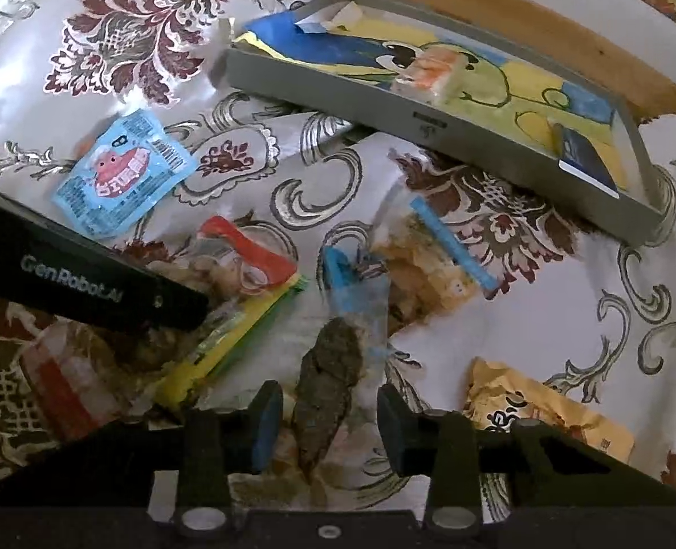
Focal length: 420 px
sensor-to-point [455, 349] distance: 225 mm
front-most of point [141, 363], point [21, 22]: point [141, 363]
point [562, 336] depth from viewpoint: 229 mm
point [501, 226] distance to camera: 248 mm
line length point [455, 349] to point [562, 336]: 71 mm
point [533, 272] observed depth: 238 mm
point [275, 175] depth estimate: 262 mm
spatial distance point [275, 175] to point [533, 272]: 170 mm
